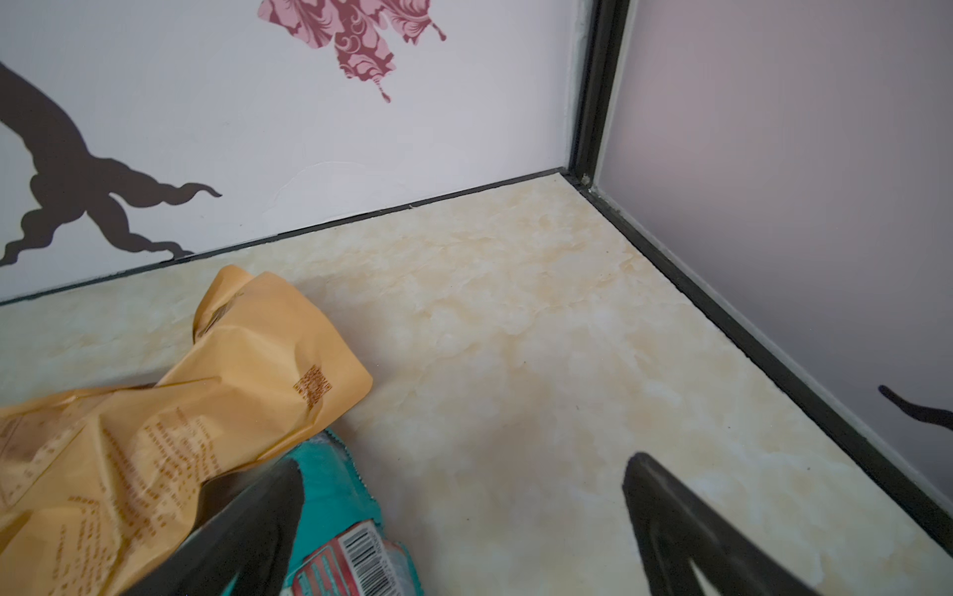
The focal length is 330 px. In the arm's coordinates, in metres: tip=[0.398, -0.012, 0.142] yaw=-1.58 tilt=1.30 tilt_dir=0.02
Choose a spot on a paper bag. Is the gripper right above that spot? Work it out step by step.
Paper bag: at (110, 458)
Spot straight below the gripper: (484, 569)
Error right in the picture ≈ -0.189 m
Error up in the picture ≈ 0.037 m
Picture right, in the arm's axes = (cos(yaw), sin(yaw)) = (cos(-1.58), sin(-1.58)) = (-0.009, -1.000)
Picture up, in the arm's axes = (-sin(yaw), cos(yaw)) = (1.000, -0.009)
Move = error right × picture right + error up × picture up = -0.189 × (-0.009, -1.000) + 0.037 × (1.000, -0.009) = (0.039, 0.189) m
New position = tip + move = (0.398, -0.012) + (0.039, 0.189) = (0.437, 0.177) m
Length of the move = √(0.039² + 0.189²) = 0.193 m
Lined up (within 0.02 m)? 0.193 ≥ 0.02, so no
